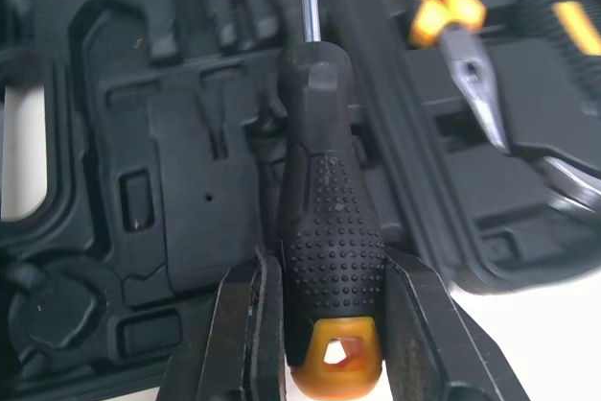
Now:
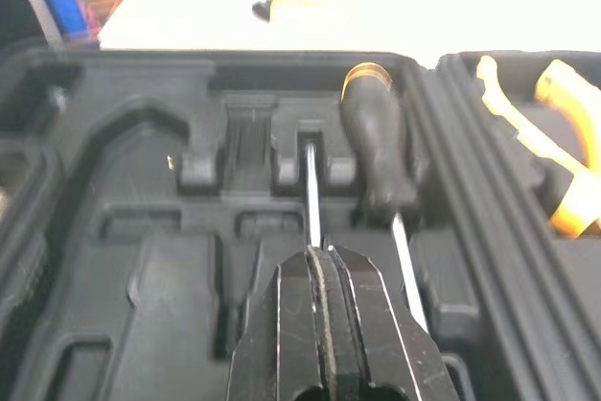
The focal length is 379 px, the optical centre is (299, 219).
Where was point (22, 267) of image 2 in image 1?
[74, 134]
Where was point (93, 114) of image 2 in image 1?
[60, 12]
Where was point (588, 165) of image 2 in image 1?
out of view
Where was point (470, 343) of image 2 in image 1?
[359, 126]
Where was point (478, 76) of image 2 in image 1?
out of view
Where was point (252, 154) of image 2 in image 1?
[198, 25]
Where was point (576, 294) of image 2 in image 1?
[414, 84]
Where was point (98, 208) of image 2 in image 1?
[97, 89]
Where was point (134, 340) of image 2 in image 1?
[164, 160]
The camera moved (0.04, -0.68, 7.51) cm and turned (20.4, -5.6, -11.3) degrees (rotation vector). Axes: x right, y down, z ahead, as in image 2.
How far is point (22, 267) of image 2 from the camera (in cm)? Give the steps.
Same point in image 1: (74, 134)
Lens distortion: small
With the camera's turn undone = (74, 134) rotated by (-20.4, 5.6, 11.3) degrees = (134, 235)
Shift in x = 134 - 22 = 112 px
Pixels from centre = 134 - 299 = -165 px
Depth = (focal length * move right - pixels from centre * move ahead) / shift = (379 * 0.04 - (-165) * 7.51) / 112 = (15.16 - (-1239.15)) / 112 = 1254.31 / 112 = 11.2 cm
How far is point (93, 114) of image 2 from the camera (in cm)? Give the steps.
Same point in image 1: (60, 12)
Lens distortion: small
With the camera's turn undone = (60, 12) rotated by (-20.4, 5.6, 11.3) degrees = (159, 138)
Shift in x = 159 - 93 = 66 px
Pixels from centre = 159 - 299 = -140 px
Depth = (focal length * move right - pixels from centre * move ahead) / shift = (379 * 0.04 - (-140) * 7.51) / 66 = (15.16 - (-1051.4)) / 66 = 1066.56 / 66 = 16.2 cm
